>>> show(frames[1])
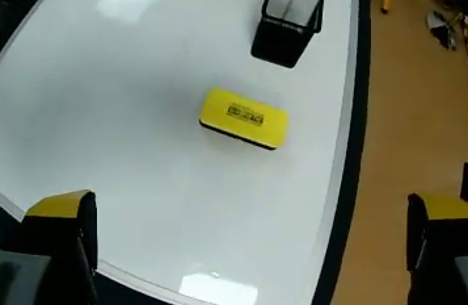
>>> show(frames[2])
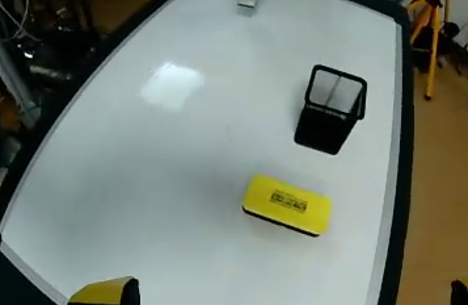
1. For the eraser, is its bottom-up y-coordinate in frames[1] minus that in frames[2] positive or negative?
positive
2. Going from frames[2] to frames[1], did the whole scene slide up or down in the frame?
up
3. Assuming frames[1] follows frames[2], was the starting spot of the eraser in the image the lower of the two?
yes
